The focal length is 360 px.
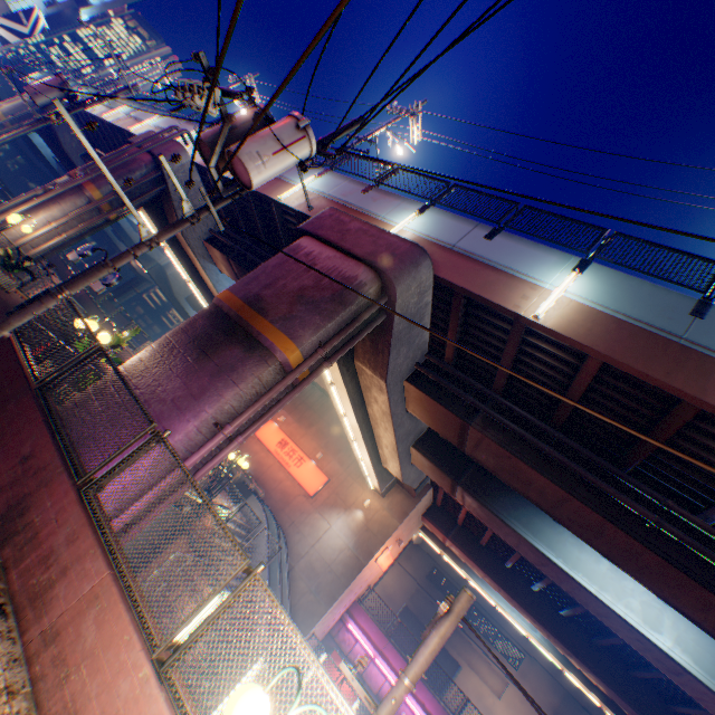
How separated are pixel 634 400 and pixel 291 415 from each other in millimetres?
22408

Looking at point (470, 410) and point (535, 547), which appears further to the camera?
point (535, 547)

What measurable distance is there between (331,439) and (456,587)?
27.6m

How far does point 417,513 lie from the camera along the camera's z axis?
23.4 metres

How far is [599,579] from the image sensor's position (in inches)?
483

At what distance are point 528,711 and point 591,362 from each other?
4270 cm

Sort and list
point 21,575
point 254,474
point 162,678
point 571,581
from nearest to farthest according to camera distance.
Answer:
point 162,678 → point 21,575 → point 571,581 → point 254,474

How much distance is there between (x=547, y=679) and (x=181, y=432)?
45358 millimetres

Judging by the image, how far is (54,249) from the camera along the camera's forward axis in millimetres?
15438

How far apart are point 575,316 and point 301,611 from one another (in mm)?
20317

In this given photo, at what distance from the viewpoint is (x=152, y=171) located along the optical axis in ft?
53.6

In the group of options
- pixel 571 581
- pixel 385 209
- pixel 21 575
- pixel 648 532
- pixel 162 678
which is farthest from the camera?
pixel 571 581

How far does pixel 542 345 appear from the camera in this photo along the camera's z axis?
29.1ft

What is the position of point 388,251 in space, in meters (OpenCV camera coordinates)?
(0.80, -2.74, 9.27)

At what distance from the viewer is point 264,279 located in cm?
950

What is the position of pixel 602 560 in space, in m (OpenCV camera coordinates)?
(8.62, 7.13, 12.56)

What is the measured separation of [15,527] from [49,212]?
15.4 meters

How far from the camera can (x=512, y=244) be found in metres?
9.90

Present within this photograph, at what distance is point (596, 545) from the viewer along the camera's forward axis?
982cm

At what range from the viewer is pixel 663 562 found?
26.5 ft

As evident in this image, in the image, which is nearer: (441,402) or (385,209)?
(441,402)

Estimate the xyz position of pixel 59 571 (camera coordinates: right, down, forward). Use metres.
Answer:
(-3.50, 2.51, 4.20)

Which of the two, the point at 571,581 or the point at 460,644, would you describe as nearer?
the point at 571,581
